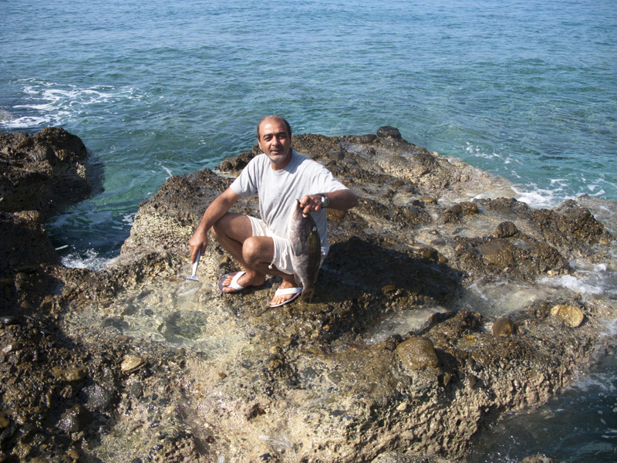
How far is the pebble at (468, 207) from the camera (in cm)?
629.3
